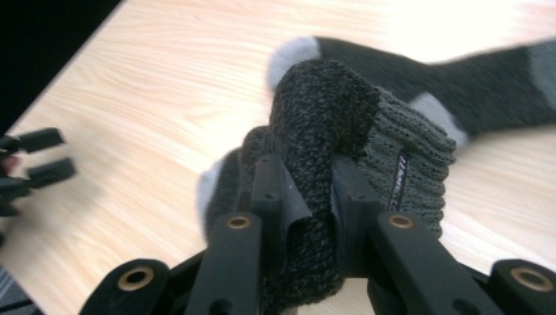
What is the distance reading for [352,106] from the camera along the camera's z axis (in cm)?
12.0

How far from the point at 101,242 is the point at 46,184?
8.1 centimetres

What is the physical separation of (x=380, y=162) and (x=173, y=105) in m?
0.286

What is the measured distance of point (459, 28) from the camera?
0.272 m

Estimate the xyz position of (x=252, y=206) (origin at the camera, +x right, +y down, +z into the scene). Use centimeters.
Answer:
(-0.7, 1.3, 7.5)

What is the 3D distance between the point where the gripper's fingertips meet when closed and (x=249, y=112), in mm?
211

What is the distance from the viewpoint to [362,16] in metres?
0.314

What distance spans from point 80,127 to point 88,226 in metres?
0.151

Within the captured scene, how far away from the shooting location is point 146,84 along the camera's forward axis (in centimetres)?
38.6

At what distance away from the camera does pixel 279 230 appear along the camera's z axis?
7.5 centimetres

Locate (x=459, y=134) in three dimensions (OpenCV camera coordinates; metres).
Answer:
(0.147, -0.018, 0.229)

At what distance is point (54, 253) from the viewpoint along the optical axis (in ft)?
1.056

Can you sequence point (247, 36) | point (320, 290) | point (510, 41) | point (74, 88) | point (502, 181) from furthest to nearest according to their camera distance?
point (74, 88)
point (247, 36)
point (510, 41)
point (502, 181)
point (320, 290)

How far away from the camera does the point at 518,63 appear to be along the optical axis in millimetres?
230

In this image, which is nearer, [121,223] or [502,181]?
[502,181]

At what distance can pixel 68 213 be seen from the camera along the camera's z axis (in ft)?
1.111

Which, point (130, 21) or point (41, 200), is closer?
point (41, 200)

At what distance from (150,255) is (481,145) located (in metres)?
0.317

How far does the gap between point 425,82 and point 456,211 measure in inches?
4.41

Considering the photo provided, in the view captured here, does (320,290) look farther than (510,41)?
No

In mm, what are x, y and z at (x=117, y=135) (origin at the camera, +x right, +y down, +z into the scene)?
(-206, -27, 365)

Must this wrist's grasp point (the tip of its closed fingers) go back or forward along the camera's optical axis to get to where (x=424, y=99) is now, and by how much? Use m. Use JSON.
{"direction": "forward", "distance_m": 0.129}

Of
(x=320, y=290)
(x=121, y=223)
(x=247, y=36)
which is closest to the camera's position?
(x=320, y=290)

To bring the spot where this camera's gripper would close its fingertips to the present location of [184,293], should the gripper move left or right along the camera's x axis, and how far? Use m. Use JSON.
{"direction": "left", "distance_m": 0.029}

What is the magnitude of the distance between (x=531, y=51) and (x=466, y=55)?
4.5 cm

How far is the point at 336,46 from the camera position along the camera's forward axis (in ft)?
0.993

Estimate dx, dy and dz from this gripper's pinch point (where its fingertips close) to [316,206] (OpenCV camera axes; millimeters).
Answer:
(3, 8, -26)
